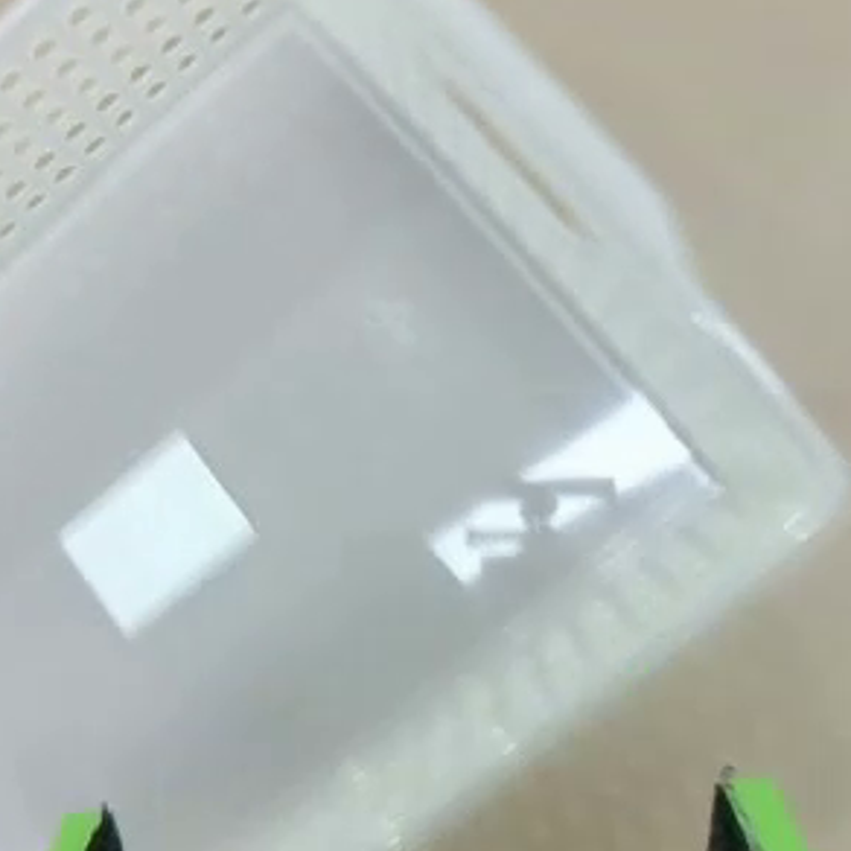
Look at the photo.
Measure the width of the small white label at (164, 528) from the image. In cm, please. No need to be exact.
=> 5 cm
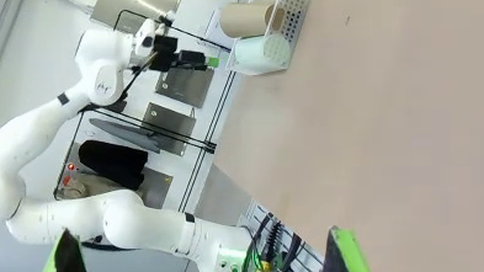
Measure the width of the tan cup from the image. In cm, please. No need to be exact.
=> 7 cm
